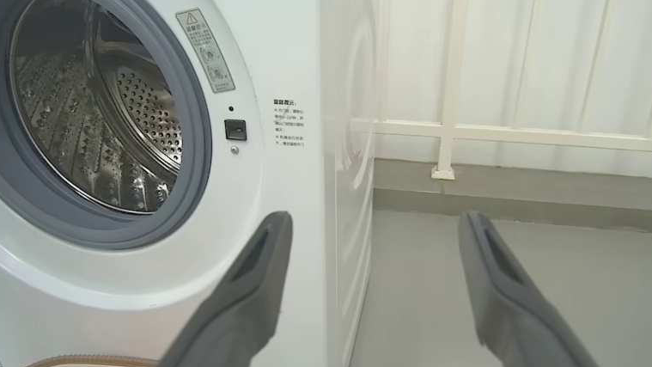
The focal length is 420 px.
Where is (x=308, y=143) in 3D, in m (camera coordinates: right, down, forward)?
(-0.016, -0.039, 0.410)

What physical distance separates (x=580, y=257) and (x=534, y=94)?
0.475 meters

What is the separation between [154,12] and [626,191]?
1.308 m

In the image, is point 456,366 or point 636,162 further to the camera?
point 636,162

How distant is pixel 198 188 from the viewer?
0.484 meters

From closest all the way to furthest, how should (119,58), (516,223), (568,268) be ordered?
(119,58) < (568,268) < (516,223)

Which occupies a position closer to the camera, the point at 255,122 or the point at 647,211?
the point at 255,122

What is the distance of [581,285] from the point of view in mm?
889

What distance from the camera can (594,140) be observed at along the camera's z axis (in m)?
1.090

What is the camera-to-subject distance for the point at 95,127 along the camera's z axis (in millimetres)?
788

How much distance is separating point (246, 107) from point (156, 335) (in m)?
0.331

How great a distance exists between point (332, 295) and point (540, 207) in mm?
842

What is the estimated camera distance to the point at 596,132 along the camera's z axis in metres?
1.173

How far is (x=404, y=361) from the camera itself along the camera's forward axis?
2.386 ft

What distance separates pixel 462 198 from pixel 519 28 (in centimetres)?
49.5

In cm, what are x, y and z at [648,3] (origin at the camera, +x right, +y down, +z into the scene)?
(85.4, -47.4, 100.6)

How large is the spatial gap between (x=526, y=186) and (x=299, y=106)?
39.44 inches

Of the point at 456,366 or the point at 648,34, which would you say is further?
the point at 648,34

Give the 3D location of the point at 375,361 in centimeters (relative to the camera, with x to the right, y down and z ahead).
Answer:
(8.5, 30.0, 73.0)

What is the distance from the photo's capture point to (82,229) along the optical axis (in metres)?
0.550

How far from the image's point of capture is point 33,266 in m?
0.588

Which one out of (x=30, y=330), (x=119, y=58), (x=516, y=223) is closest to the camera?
(x=30, y=330)

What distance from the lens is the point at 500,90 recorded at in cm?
118.1
